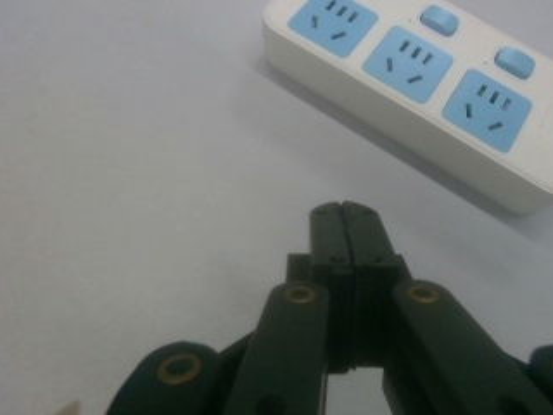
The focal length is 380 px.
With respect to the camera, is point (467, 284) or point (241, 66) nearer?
point (467, 284)

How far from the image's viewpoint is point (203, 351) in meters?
0.062

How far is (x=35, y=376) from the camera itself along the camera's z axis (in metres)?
0.158

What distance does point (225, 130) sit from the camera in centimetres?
19.4

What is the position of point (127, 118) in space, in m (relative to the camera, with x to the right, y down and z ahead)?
(-0.075, -0.045, 0.196)

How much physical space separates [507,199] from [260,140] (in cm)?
12.5

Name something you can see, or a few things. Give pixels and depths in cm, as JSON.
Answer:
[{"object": "white power strip", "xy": [434, 73], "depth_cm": 17.1}]

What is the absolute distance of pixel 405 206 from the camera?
181 mm

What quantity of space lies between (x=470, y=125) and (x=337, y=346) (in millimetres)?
129

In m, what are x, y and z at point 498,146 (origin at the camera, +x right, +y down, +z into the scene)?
(0.099, -0.027, 0.159)

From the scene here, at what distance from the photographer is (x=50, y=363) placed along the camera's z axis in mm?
160

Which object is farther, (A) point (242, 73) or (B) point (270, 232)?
(A) point (242, 73)

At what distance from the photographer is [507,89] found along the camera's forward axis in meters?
0.168

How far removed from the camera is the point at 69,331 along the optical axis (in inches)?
6.45

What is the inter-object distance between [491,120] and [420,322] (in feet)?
0.451

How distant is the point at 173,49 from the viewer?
0.691ft

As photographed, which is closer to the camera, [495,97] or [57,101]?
[495,97]

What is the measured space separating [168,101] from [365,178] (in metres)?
0.109
